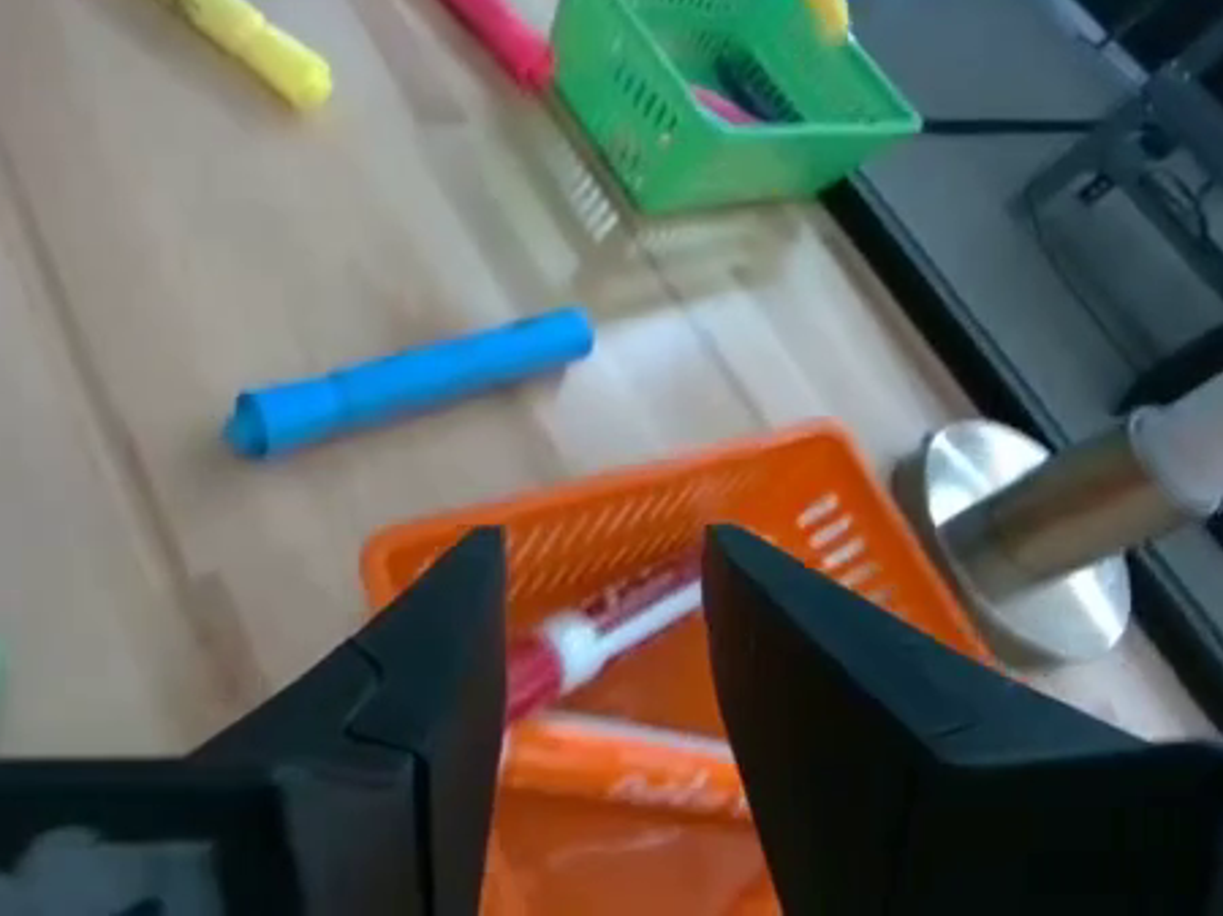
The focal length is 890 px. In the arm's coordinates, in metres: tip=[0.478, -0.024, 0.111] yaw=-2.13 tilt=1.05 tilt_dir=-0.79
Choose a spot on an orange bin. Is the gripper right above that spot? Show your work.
Orange bin: pixel (588, 860)
Spot straight below the gripper: (376, 802)
Error right in the picture: about 0.053 m
Error up in the picture: about -0.008 m
Picture right, in the arm's axes = (cos(yaw), sin(yaw)) = (cos(-2.13), sin(-2.13)) = (-0.531, -0.848)
Picture up, in the arm's axes = (-sin(yaw), cos(yaw)) = (0.848, -0.531)
Move = error right * picture right + error up * picture up = 0.053 * (-0.531, -0.848) + (-0.008) * (0.848, -0.531) = (-0.035, -0.041) m
New position = tip + move = (0.478, -0.024) + (-0.035, -0.041) = (0.443, -0.065) m
Length of the move = sqrt((-0.035)^2 + (-0.041)^2) = 0.054 m
Lined up (within 0.02 m)? 0.054 >= 0.02, so no
